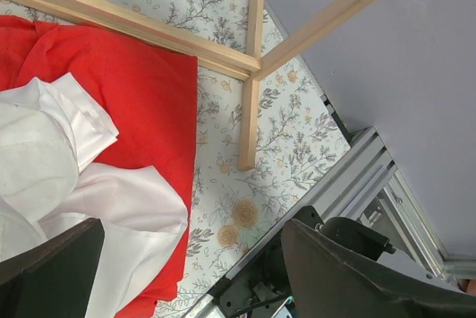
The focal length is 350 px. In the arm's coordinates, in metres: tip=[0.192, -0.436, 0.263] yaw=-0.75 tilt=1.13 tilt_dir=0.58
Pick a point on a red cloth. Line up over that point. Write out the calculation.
Red cloth: pixel (142, 83)
Going straight down, the gripper lands at: (86, 242)
Gap right in the image ≈ 0.047 m
Gap up in the image ≈ 0.183 m
Image right, in the arm's axes = (cos(yaw), sin(yaw)) = (cos(-0.75), sin(-0.75)) = (0.732, -0.682)
Image up, in the arm's axes = (-sin(yaw), cos(yaw)) = (0.682, 0.732)
Move = gap right × image right + gap up × image up = 0.047 × (0.732, -0.682) + 0.183 × (0.682, 0.732) = (0.159, 0.102) m
Target = tip + move = (0.192, -0.436) + (0.159, 0.102) = (0.351, -0.334) m
Distance to move = √(0.159² + 0.102²) = 0.189 m
Lined up before the move (within 0.02 m)? 0.189 ≥ 0.02, so no
